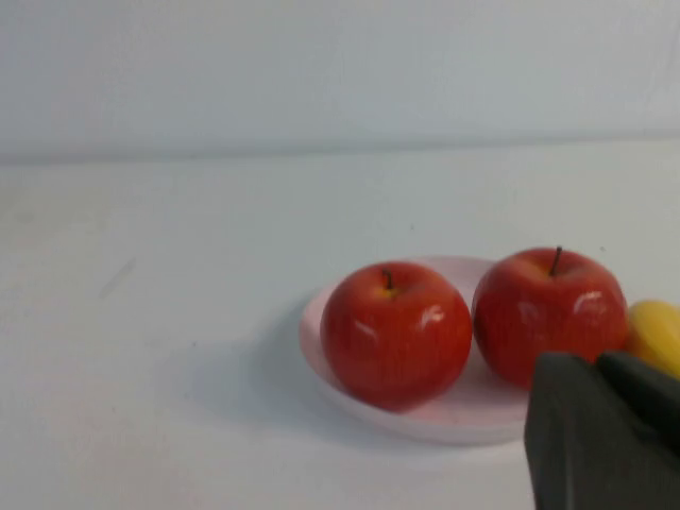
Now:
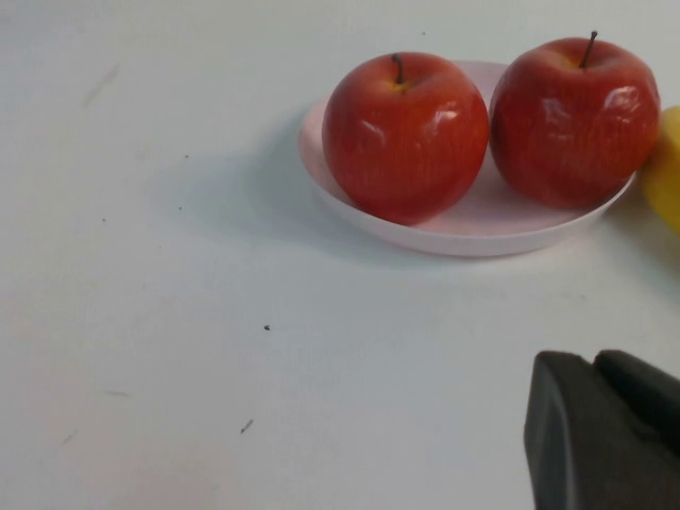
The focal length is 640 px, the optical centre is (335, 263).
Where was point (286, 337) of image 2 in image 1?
out of view
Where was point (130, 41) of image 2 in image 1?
[146, 232]
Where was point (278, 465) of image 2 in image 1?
out of view
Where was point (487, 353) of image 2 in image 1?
out of view
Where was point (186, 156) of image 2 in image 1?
[193, 343]
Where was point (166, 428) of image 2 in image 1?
out of view
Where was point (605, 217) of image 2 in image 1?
hidden
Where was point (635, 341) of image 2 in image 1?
out of view
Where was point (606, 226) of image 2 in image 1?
hidden
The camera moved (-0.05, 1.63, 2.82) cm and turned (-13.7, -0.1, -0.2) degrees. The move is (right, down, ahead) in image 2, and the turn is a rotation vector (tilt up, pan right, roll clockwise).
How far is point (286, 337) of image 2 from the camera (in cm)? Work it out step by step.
In image 1: out of view, so can't triangulate
Estimated depth ≈ 28.3 cm
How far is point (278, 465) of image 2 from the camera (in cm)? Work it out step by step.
In image 1: out of view, so can't triangulate
Estimated depth ≈ 23.6 cm
